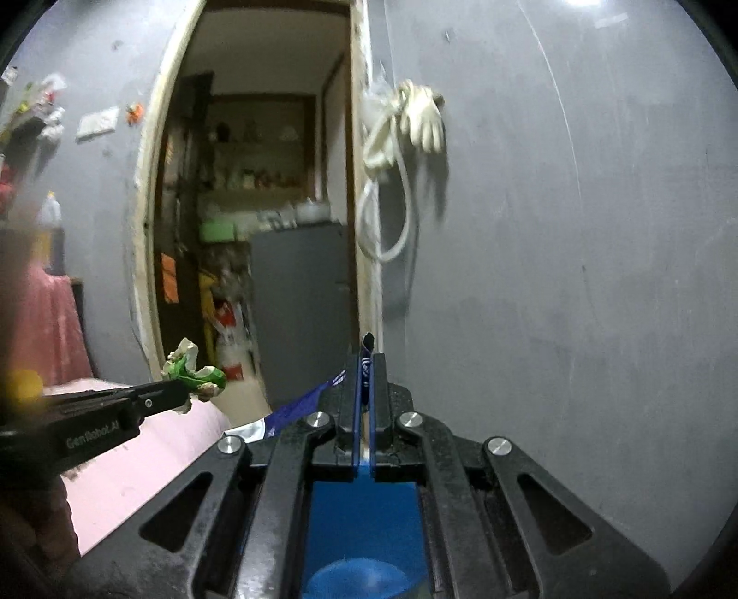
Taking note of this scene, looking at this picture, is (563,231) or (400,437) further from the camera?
(563,231)

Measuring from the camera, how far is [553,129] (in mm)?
366

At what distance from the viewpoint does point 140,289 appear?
635 millimetres

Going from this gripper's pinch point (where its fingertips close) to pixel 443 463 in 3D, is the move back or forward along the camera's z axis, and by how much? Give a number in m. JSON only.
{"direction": "back", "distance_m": 0.070}

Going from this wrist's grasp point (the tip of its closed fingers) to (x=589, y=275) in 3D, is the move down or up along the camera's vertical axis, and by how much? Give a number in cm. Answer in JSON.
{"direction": "up", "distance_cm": 6.4}

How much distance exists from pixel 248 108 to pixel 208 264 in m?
1.28

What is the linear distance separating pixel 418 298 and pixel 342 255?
0.51 metres

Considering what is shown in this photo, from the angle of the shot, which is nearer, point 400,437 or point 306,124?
point 400,437

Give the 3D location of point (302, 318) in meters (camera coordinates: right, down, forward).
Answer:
(-0.263, 0.112, 1.200)

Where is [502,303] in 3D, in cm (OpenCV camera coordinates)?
(29.6, 2.4, 55.3)

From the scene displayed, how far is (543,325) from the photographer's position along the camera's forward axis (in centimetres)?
45.5

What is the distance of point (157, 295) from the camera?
70.9cm

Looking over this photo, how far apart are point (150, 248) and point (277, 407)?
0.90 m

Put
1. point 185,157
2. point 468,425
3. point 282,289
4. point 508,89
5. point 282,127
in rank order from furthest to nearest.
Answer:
point 282,127
point 185,157
point 282,289
point 468,425
point 508,89

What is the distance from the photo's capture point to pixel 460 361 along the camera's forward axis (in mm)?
691

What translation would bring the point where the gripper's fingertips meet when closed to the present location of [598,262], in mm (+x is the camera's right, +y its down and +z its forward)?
(375, -84, 207)

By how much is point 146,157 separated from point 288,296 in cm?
78.6

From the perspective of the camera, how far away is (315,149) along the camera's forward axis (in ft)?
6.31

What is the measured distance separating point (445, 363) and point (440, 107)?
0.72 metres

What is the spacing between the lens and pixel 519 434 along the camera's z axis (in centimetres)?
49.8

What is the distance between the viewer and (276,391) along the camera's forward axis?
1.20m

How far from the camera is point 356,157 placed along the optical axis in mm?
871

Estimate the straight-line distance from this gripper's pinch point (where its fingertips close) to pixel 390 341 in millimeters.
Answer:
825

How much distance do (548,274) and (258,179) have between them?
2.01m

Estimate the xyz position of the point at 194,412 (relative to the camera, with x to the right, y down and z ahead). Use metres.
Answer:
(-0.268, 0.189, 0.360)

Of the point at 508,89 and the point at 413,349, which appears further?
the point at 413,349

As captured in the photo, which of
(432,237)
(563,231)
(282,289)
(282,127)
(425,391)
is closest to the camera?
(563,231)
